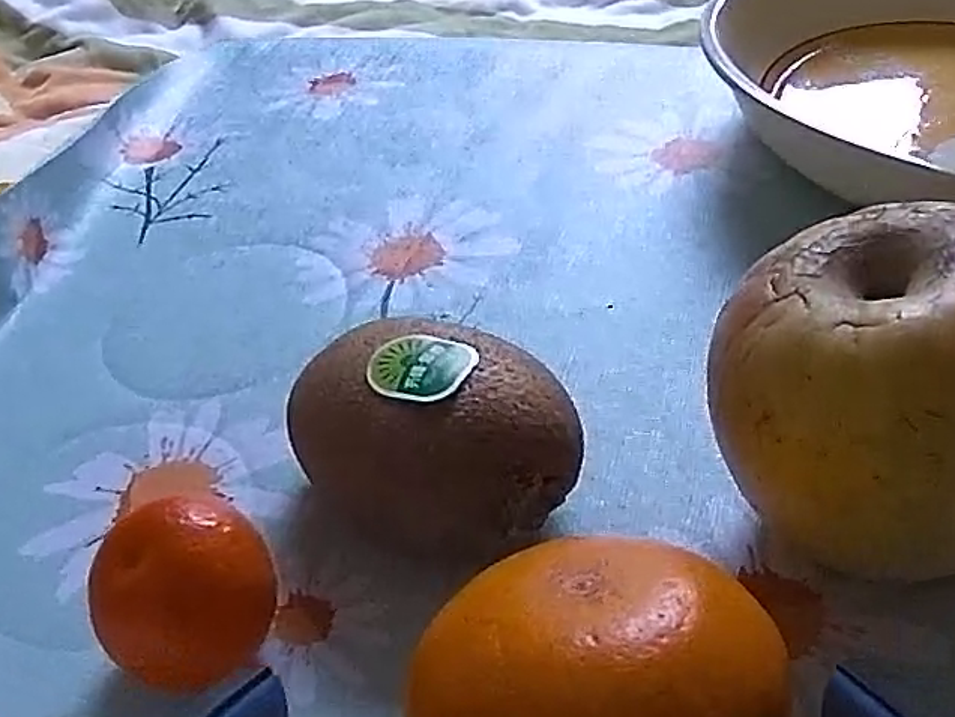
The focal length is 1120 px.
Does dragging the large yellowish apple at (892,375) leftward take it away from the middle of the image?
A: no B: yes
A
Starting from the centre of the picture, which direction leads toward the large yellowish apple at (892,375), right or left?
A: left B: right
B
